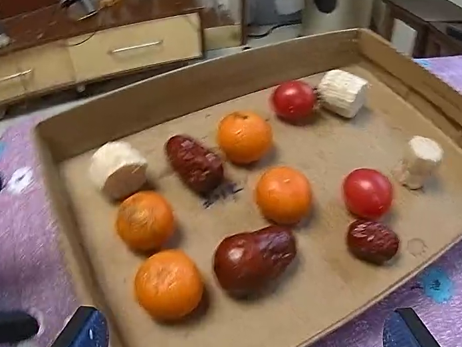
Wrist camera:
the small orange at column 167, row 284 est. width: 0.033 meters
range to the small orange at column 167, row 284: 0.186 meters
